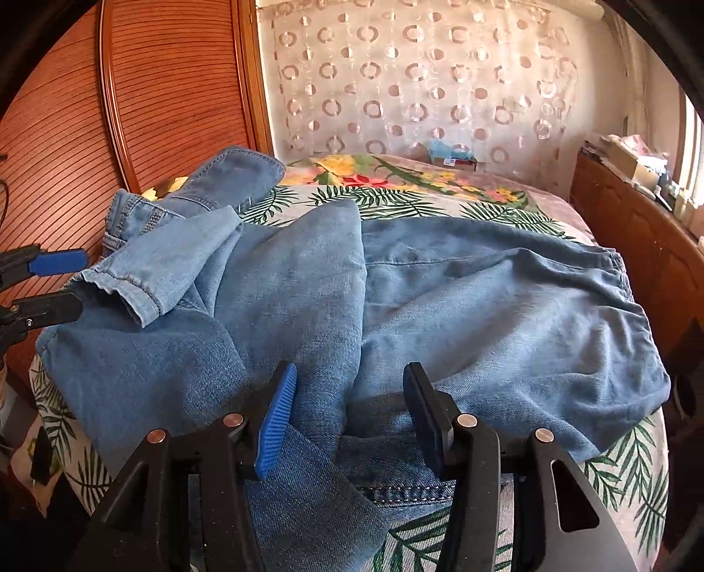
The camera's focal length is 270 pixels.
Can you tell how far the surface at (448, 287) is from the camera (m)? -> 0.217 metres, roughly.
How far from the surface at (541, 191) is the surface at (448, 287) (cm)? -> Around 149.5 centimetres, point to point.
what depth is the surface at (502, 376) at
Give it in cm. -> 14.7 centimetres.
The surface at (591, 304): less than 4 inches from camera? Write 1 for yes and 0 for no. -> 0
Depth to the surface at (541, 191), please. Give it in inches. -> Approximately 46.2 inches.
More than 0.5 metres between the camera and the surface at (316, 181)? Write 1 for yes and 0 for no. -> 1
